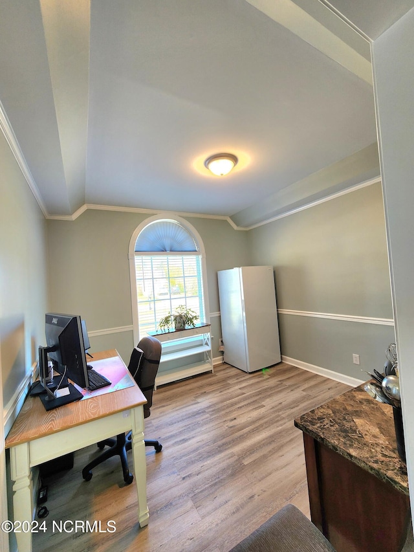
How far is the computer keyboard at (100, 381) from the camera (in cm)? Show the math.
Edges: (88, 382), (111, 382)
Actual size ≈ 17.1 cm
Size in the image = 111 - 88 = 23 px
Focal length ≈ 220 px
Distance = focal length × actual size / size in the image = 220 × 17.1 / 23 = 163.6 cm
